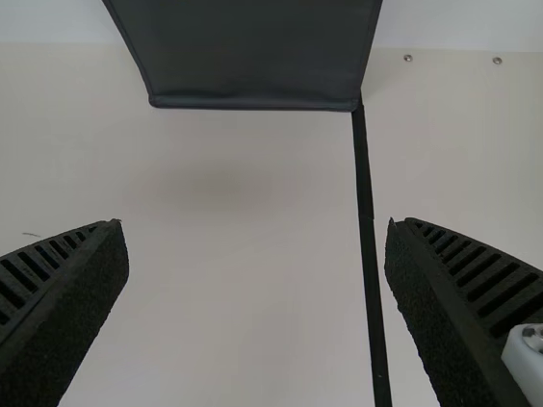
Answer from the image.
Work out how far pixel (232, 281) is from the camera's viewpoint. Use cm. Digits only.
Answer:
43.9
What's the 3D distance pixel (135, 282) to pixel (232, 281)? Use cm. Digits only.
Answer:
11.3
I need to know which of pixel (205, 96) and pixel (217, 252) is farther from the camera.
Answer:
pixel (205, 96)
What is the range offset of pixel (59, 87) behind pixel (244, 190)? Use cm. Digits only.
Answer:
8.0
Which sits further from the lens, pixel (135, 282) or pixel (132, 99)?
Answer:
pixel (132, 99)
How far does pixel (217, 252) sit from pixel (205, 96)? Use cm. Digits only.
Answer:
22.5
